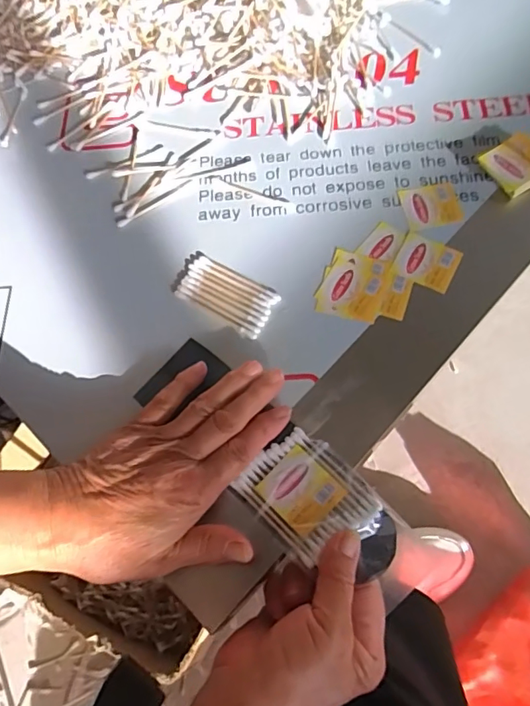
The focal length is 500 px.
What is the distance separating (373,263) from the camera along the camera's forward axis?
379mm

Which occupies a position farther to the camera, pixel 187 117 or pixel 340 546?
pixel 187 117

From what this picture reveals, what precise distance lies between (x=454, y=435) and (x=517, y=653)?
0.293m

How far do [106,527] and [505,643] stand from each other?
0.560 m

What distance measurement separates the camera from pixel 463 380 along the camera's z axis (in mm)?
794

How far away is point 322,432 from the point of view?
13.09 inches

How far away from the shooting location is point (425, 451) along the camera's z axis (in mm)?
775

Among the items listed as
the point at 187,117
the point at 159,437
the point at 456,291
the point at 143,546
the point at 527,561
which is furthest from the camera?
the point at 527,561

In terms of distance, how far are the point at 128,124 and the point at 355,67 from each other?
0.696 ft

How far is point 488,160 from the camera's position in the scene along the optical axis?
0.394m

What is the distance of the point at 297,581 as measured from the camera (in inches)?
11.74

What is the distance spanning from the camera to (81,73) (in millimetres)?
475

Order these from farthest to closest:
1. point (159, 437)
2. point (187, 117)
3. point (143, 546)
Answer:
point (187, 117)
point (159, 437)
point (143, 546)

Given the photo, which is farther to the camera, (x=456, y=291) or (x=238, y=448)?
(x=456, y=291)

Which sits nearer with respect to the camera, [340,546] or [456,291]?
[340,546]

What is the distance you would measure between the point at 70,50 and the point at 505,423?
75.3 cm

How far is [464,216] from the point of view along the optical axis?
39.1cm

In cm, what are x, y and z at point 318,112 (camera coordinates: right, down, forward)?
(4.7, -21.1, 43.9)

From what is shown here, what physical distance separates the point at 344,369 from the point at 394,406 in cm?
4.3

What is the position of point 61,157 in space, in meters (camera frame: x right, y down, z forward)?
(-0.180, -0.173, 0.443)

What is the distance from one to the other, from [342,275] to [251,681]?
265 mm

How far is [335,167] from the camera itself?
418 mm

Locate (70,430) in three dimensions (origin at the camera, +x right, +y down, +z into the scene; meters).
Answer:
(-0.137, 0.055, 0.353)
